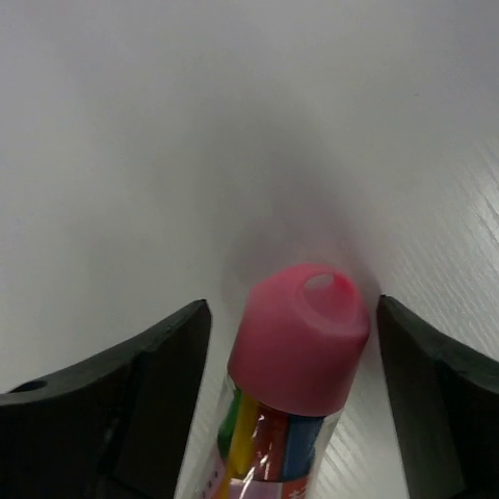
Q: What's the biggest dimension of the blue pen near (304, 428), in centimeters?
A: Somewhere around 1.9 cm.
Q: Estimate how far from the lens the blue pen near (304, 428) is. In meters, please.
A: The depth is 0.124 m.
